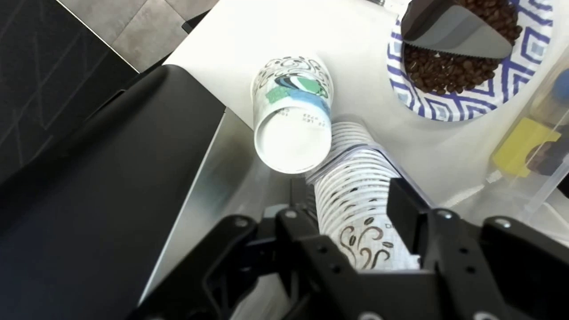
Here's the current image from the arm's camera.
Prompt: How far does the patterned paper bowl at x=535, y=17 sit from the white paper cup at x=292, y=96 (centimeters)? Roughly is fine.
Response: 24

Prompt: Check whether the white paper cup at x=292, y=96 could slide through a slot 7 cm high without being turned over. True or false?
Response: false

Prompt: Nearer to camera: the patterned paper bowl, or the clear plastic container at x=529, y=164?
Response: patterned paper bowl

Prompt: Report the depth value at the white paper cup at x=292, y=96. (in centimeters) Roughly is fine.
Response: 26

